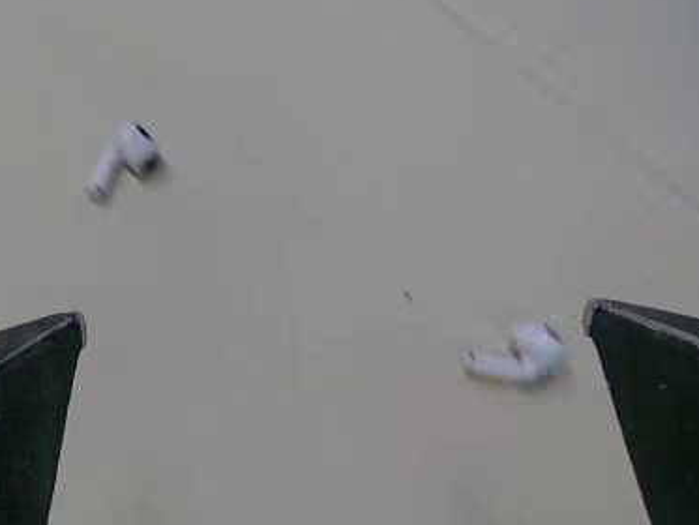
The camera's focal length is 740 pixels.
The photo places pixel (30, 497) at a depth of 0.078 meters.
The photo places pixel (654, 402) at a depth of 0.090 meters.
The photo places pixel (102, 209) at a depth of 0.232 meters.
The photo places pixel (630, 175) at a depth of 0.300 meters.
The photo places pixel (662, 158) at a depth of 0.310 meters.
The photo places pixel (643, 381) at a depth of 0.093 meters.
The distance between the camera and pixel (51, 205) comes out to 0.229 meters.
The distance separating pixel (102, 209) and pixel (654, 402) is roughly 0.187 meters.
